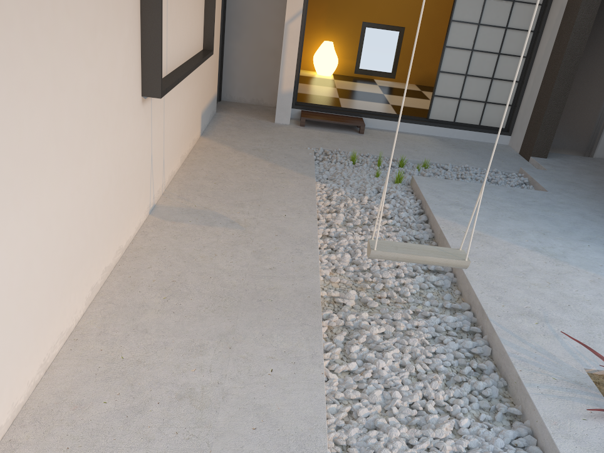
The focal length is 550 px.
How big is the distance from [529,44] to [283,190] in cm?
371

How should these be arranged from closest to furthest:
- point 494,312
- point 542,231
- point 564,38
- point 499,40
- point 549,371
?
point 549,371 < point 494,312 < point 542,231 < point 564,38 < point 499,40

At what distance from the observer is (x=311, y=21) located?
8.73 meters

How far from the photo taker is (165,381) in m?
2.09

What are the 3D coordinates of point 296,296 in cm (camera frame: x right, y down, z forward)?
(-3, 36, 281)

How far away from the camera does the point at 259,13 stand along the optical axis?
648cm

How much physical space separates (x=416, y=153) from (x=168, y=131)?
2791 millimetres

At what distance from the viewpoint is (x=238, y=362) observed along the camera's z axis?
2.26 m

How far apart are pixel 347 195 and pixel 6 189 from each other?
298 centimetres

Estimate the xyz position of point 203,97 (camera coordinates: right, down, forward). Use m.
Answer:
(-0.91, -1.19, 5.24)

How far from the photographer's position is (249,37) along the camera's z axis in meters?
6.58

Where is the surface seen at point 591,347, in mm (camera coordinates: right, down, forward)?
(1377, 574, 2601)

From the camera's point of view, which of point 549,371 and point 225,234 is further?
point 225,234

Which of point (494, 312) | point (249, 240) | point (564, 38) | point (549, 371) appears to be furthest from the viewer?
point (564, 38)

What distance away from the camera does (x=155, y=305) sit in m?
2.57

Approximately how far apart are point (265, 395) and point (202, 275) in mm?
971

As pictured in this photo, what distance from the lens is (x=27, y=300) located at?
1.86 m

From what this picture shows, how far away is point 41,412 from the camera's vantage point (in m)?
1.86

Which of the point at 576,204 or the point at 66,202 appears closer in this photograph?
the point at 66,202

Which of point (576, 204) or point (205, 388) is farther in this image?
point (576, 204)

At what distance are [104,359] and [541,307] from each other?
2182 millimetres

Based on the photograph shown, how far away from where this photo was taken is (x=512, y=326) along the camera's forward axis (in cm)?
269

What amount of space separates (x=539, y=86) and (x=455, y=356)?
4369mm
